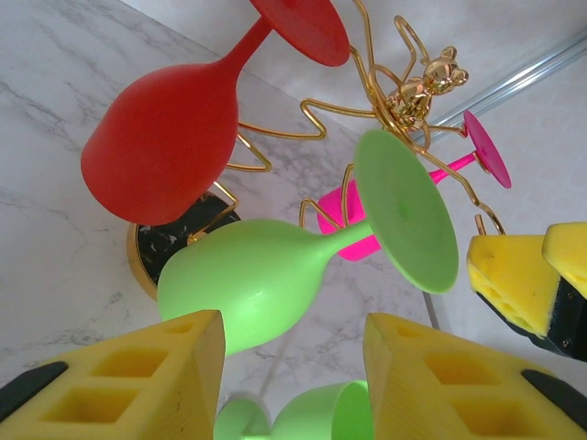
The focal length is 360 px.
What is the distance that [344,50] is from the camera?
0.17 meters

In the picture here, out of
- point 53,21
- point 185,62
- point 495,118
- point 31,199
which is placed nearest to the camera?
point 31,199

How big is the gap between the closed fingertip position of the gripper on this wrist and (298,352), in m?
0.41

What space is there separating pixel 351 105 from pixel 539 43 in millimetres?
376

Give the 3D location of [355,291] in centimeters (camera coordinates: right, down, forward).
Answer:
(10.9, 12.7, 62.1)

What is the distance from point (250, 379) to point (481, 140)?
1.135 ft

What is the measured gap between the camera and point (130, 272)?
36.9 cm

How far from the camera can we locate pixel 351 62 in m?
0.67

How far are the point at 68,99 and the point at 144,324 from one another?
0.864ft

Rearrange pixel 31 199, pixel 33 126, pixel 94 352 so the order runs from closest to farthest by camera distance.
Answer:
1. pixel 94 352
2. pixel 31 199
3. pixel 33 126

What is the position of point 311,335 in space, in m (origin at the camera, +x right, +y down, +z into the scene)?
(0.027, 0.165, 0.509)

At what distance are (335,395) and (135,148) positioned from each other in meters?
0.23

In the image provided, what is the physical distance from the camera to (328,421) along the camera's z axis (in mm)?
260

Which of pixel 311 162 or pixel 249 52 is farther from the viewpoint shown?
pixel 311 162

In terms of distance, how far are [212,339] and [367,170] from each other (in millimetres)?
90

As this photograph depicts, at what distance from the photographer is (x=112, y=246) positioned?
36.6 centimetres

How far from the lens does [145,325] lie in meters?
0.36

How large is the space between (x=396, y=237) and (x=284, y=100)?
0.62m

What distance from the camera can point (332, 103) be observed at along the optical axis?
2.528ft

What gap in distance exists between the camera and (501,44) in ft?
2.23

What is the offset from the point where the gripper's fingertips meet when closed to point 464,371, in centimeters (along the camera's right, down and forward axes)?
(3.2, 0.0, -2.6)

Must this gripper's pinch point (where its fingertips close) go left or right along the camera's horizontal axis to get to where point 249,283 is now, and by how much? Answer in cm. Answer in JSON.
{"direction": "left", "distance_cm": 2.4}

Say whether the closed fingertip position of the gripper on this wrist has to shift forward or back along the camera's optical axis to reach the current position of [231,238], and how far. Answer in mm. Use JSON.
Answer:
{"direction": "forward", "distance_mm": 112}

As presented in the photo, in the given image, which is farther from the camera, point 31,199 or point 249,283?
point 31,199

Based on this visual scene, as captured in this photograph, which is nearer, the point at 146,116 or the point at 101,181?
the point at 146,116

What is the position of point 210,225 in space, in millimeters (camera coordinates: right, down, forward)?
(-99, 9, 436)

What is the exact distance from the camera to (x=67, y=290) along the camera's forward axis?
1.060ft
